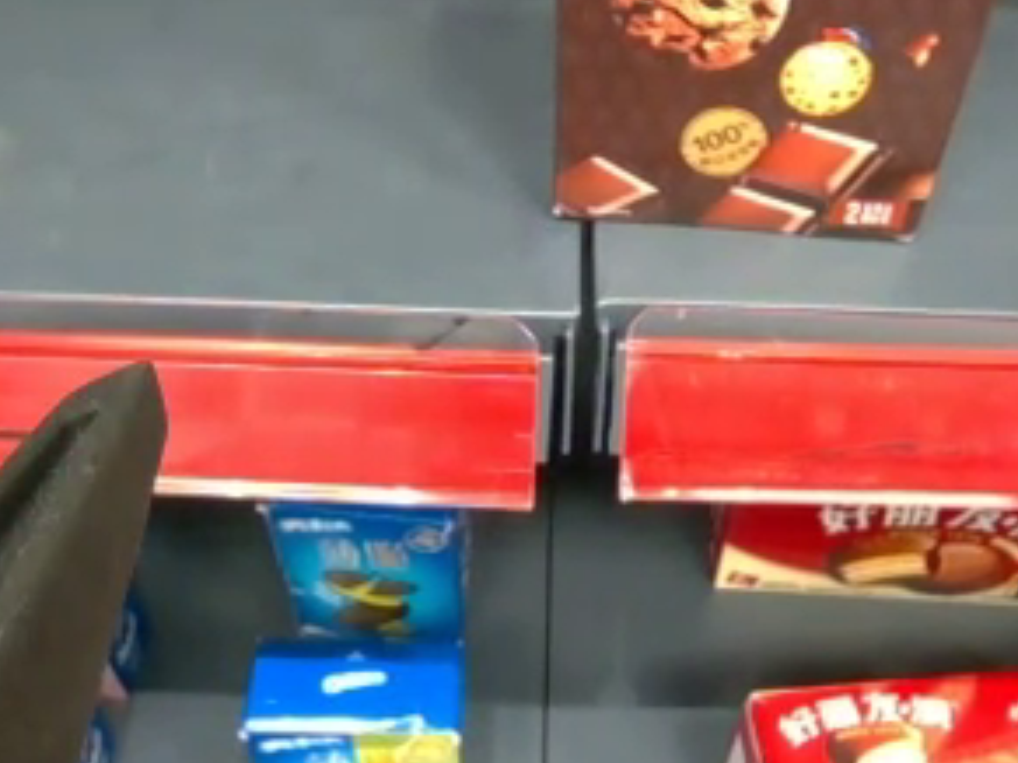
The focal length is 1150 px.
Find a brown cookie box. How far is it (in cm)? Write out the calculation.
Location: (795, 5)
Edge pixels: (557, 26), (984, 26)
Span in pixels = 984 - 557 = 427 px
True span ≈ 9.2 cm
Depth = focal length · true span / span in pixels = 1150 · 9.2 / 427 = 24.8 cm
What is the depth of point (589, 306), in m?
0.289
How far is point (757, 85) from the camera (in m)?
0.268
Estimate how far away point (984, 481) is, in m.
0.287
